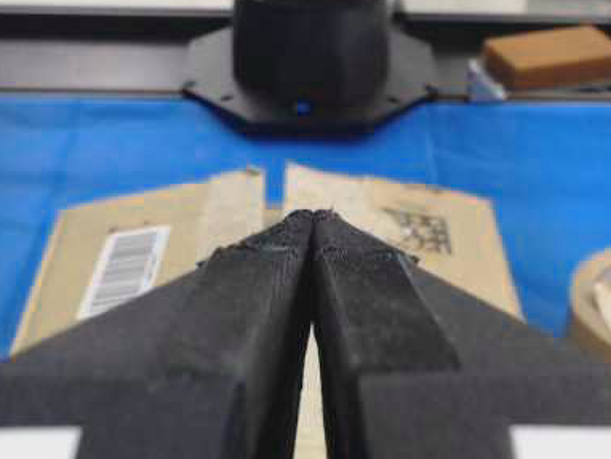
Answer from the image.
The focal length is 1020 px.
Estimate the camera's range to the spot at (165, 333). No need to be exact.
Answer:
0.09 m
Where along the depth axis is the brown block at (555, 58), counting from the camera? No need to be exact.
Answer:
0.80 m
How far from the camera would you say the spot at (63, 226) is? No need to be exact.
Answer:
0.46 m
Give me the range from the camera to the spot at (283, 130). No need to be exact.
Answer:
0.73 m
Can you estimate how far the brown block at (555, 58) is from the spot at (456, 77)? No need to be exact.
Answer:
0.08 m
What's the camera depth reading for the spot at (456, 77)? No need to be exact.
Answer:
0.82 m
Is the spot at (192, 51) more remote from the camera than the spot at (114, 293)?
Answer:
yep
Depth reading at the spot at (527, 40)? No need to be exact.
Answer:
0.83 m
